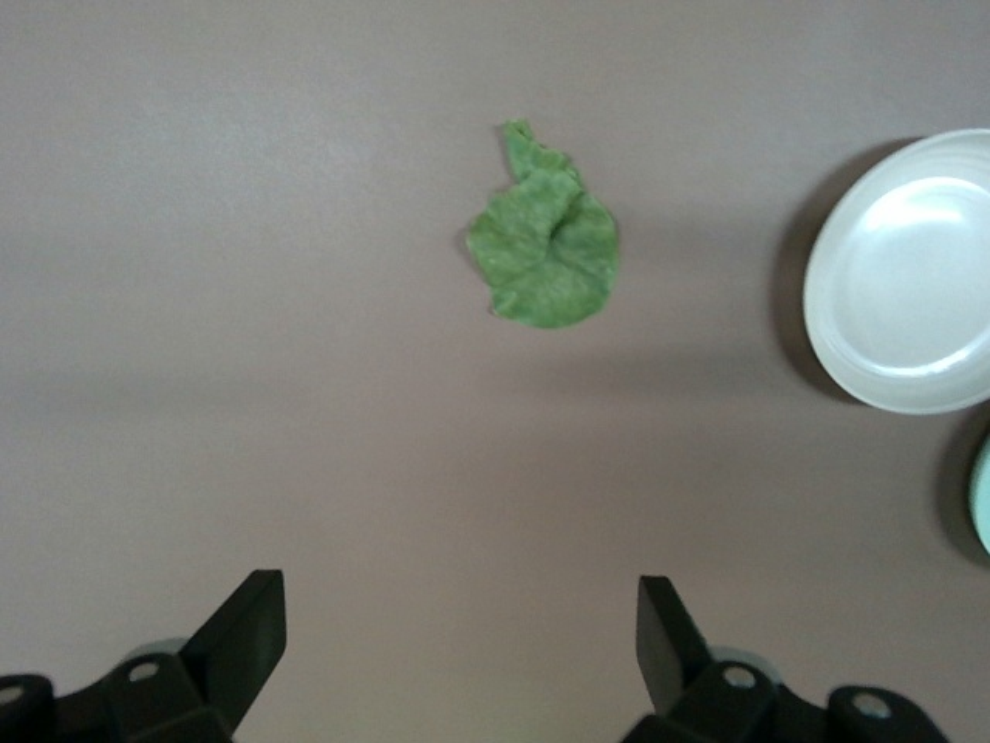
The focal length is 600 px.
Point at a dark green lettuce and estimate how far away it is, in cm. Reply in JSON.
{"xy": [545, 249], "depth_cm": 41.6}
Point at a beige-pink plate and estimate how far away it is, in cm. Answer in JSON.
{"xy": [913, 296], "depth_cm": 43.4}
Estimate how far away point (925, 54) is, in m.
0.397
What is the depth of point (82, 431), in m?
0.465
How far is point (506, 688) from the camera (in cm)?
54.3
